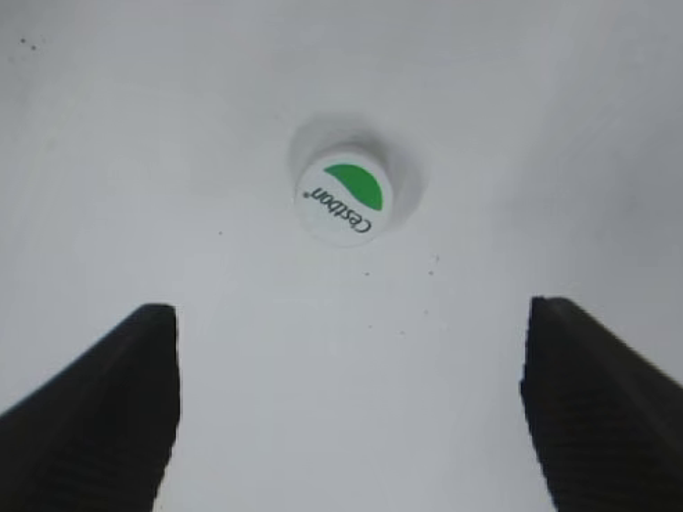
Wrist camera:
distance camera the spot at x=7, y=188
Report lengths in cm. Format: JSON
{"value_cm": 21.9}

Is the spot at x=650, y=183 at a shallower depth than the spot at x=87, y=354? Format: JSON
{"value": false}

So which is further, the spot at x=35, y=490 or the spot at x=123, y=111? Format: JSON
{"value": "spot at x=123, y=111"}

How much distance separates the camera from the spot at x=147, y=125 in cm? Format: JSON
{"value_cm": 21.2}

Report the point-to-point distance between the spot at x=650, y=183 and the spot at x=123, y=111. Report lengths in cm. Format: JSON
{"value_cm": 16.7}

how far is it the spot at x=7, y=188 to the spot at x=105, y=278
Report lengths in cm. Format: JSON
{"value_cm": 4.1}

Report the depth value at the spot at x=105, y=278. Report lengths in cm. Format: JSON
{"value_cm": 22.8}

